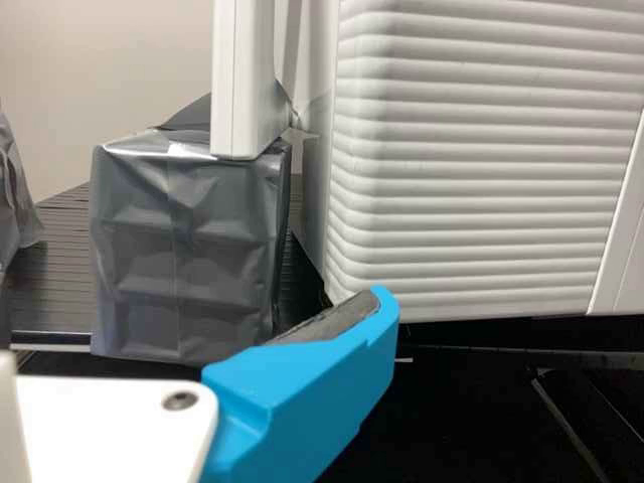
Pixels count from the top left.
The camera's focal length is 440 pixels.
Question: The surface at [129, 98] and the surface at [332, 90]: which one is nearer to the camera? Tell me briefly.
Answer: Closer: the surface at [332, 90]

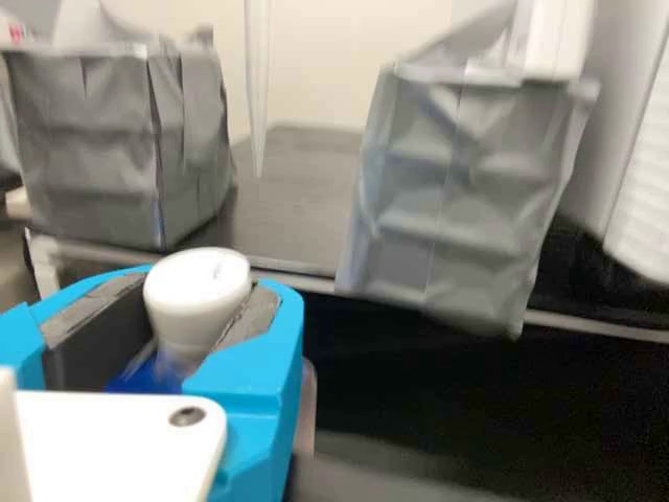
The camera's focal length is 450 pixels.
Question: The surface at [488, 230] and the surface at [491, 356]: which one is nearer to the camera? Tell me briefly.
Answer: Closer: the surface at [488, 230]

